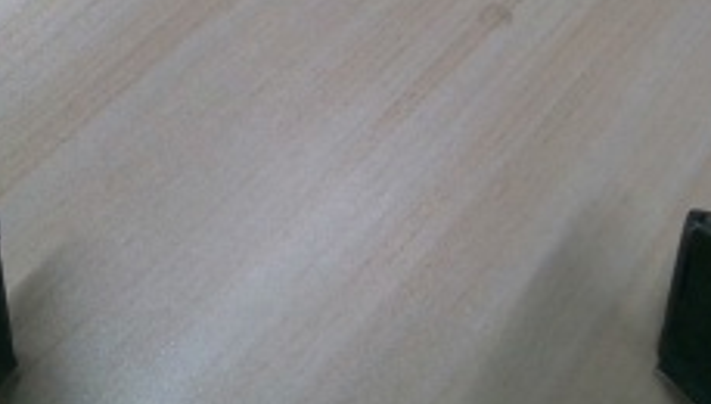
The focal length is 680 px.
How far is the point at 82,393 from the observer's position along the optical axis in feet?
0.297

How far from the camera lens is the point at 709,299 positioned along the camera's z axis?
8.2cm

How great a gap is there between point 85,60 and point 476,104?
6.9cm

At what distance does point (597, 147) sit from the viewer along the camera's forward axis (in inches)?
4.70

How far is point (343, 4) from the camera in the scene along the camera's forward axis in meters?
0.127

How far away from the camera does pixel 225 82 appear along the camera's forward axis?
0.380ft

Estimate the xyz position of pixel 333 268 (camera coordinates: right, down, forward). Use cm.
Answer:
(-0.4, 1.0, 10.4)

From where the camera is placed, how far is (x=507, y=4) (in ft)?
0.431

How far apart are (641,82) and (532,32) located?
0.021 meters

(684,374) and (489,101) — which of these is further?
(489,101)

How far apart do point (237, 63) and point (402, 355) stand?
0.188 feet

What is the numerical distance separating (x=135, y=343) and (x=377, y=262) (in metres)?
0.038

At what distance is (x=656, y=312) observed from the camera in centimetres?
10.7

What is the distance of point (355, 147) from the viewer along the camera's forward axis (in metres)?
0.114

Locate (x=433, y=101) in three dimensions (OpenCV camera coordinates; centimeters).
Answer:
(1.3, -1.8, 12.0)

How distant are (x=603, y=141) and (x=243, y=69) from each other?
0.063 metres

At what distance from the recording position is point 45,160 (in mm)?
105

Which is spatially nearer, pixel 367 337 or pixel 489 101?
pixel 367 337

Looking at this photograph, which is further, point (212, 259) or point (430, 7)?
point (430, 7)

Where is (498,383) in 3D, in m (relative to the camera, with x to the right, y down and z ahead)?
(0.020, 0.026, 0.099)
